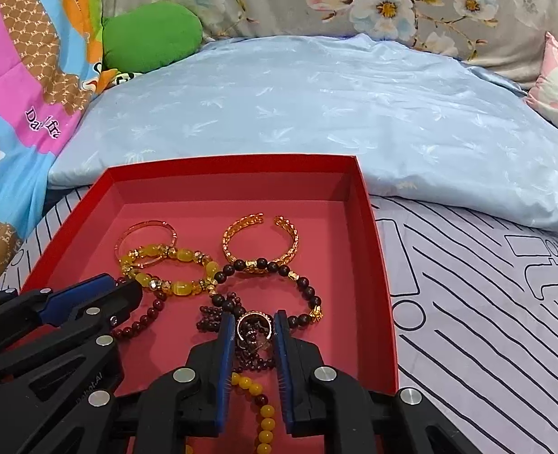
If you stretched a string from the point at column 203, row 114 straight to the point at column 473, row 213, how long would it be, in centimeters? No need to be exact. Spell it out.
Thirty-four centimetres.
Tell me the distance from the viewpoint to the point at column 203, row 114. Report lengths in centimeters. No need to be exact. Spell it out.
Thirty-four centimetres.
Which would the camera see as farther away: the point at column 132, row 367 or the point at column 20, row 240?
The point at column 20, row 240.
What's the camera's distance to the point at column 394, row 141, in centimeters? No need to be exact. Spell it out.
Twenty-seven centimetres.
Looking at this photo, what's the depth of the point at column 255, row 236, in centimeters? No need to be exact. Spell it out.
Twenty-two centimetres.
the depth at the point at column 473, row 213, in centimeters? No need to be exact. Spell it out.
Twenty-three centimetres.
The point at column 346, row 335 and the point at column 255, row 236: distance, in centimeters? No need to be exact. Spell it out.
Eleven centimetres.
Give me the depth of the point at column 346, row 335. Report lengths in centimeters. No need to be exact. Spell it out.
Sixteen centimetres.
